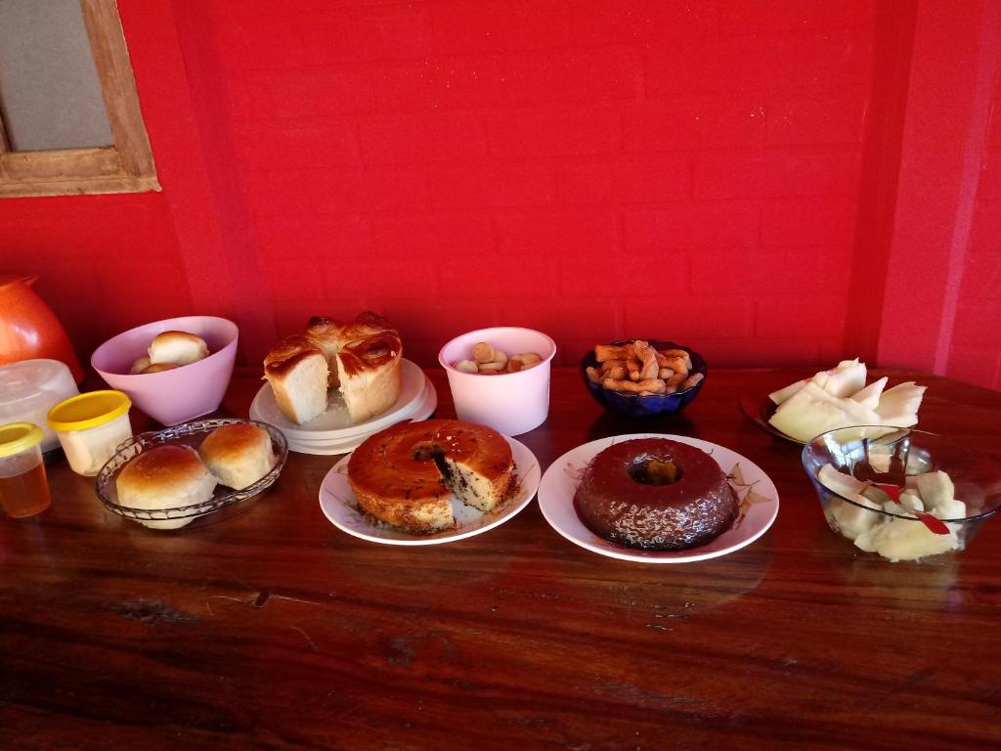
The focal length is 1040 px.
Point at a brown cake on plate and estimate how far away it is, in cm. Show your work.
Pixel: (656, 495)
Edges: (578, 489), (736, 503)
Size in pixels = √((736 − 578)² + (503 − 489)²) = 159 px
Actual size ≈ 20.2 cm
Depth = focal length × actual size / size in pixels = 1040 × 20.2 / 159 = 132.1 cm
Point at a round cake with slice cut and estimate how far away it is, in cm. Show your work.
Pixel: (429, 471)
Edges: (351, 484), (513, 462)
Size in pixels = √((513 − 351)² + (484 − 462)²) = 163 px
Actual size ≈ 22.3 cm
Depth = focal length × actual size / size in pixels = 1040 × 22.3 / 163 = 142.3 cm
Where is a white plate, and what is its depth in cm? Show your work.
Pixel: (722, 545)
Edges: (539, 499), (777, 507)
Size in pixels = √((777 − 539)² + (507 − 499)²) = 238 px
Actual size ≈ 31.5 cm
Depth = focal length × actual size / size in pixels = 1040 × 31.5 / 238 = 137.6 cm
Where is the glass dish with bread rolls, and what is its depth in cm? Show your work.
Pixel: (193, 472)
Edges: (98, 495), (286, 449)
Size in pixels = √((286 − 98)² + (495 − 449)²) = 194 px
Actual size ≈ 27.7 cm
Depth = focal length × actual size / size in pixels = 1040 × 27.7 / 194 = 148.5 cm
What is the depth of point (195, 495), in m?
1.441
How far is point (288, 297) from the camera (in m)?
1.965
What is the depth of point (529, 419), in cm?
161.5
